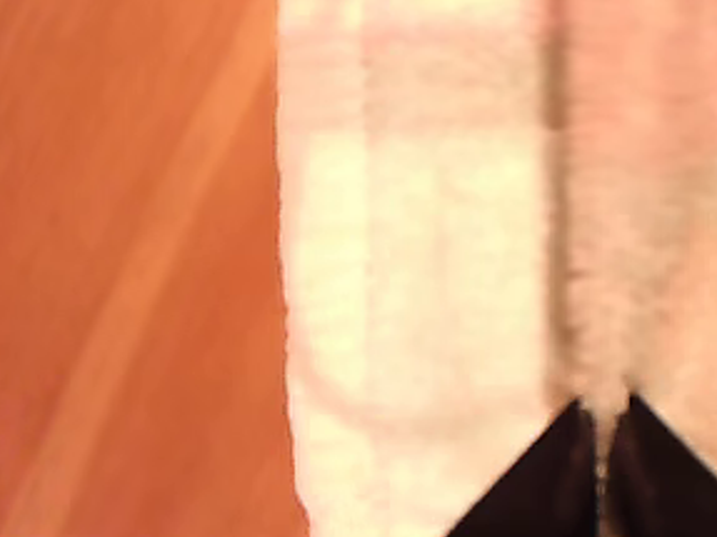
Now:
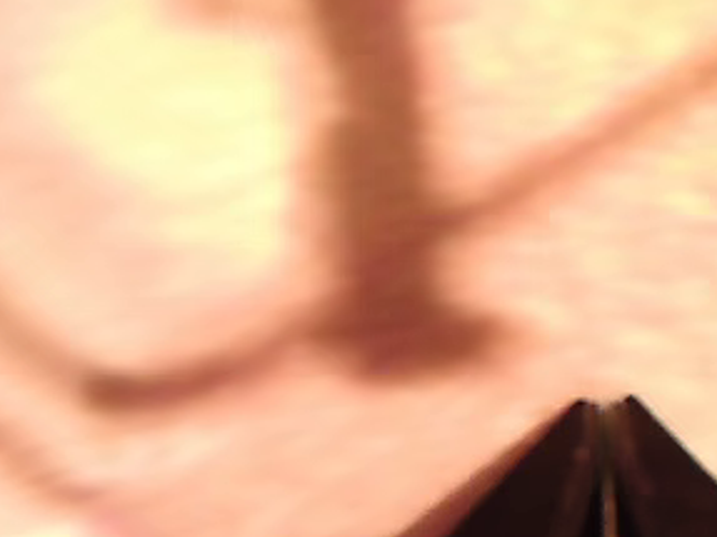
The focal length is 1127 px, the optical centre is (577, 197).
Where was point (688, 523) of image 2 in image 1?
on the gripper
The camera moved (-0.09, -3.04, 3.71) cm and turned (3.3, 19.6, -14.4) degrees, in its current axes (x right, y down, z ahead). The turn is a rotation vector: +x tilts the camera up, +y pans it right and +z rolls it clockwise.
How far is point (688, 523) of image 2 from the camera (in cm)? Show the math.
Match in image 1: it moves with the camera, so can't triangulate
Depth ≈ 9.9 cm
